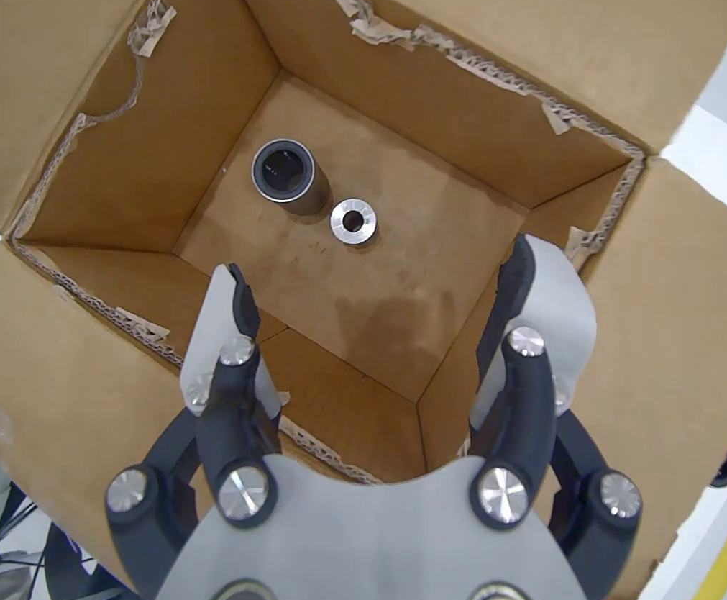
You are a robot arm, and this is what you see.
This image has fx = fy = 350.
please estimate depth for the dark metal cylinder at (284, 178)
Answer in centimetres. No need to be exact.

It's roughly 29 cm from the lens.

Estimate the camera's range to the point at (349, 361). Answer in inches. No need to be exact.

Roughly 13 in.

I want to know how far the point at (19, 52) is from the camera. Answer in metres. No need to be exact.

That's 0.17 m.

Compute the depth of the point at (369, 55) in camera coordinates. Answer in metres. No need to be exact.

About 0.21 m from the camera.

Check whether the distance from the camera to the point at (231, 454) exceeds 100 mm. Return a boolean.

false

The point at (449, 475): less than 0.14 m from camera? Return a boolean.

true

